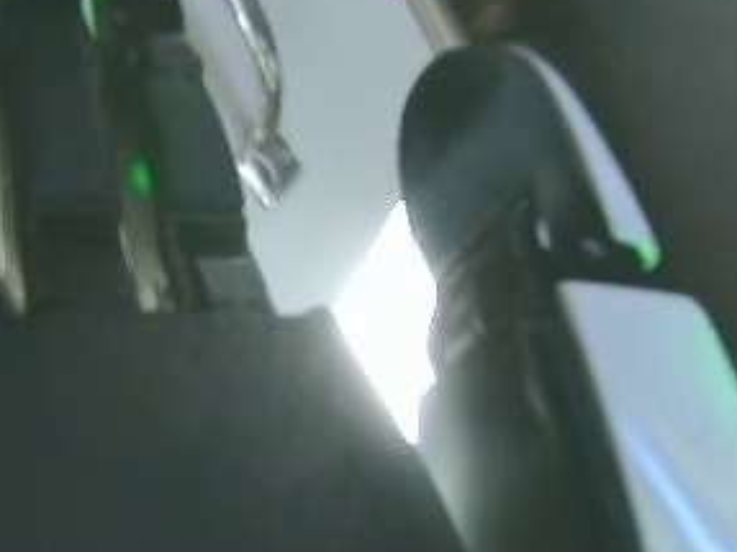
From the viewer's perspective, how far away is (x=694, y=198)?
3.200 feet

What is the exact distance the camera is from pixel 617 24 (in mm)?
913

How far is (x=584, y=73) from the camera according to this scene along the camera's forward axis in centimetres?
95.4

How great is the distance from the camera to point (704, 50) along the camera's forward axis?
89.1cm

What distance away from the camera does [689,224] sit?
0.994 meters

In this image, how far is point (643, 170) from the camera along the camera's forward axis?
984mm
